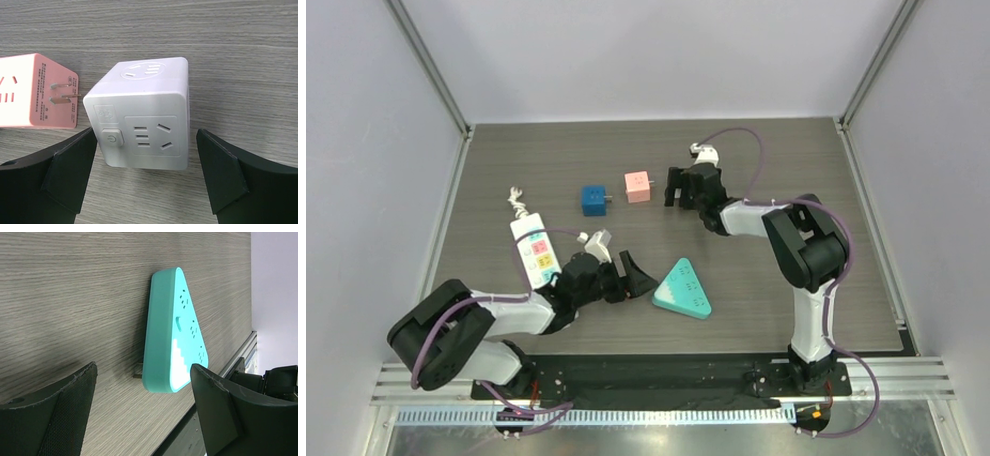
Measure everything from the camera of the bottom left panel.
The teal triangular socket seen at <174, 330> - right of the hand or not?
yes
Forward distance along the approach axis, fingertips to the teal triangular socket seen at <174, 330>?
about 4.5 centimetres
